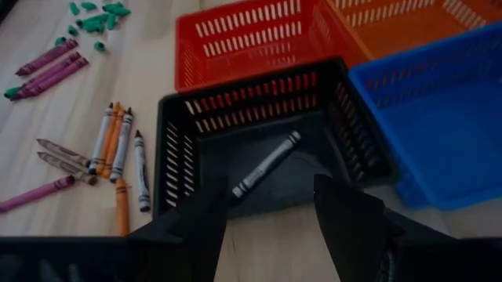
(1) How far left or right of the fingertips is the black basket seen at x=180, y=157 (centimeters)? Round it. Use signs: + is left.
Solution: 7
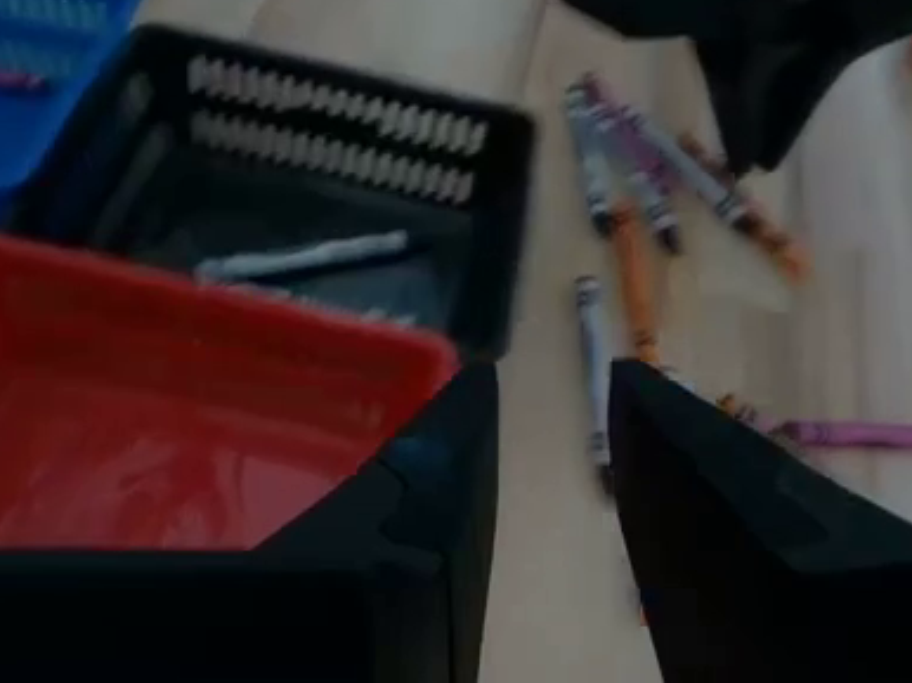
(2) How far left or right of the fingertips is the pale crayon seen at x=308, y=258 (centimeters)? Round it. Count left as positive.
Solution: 7
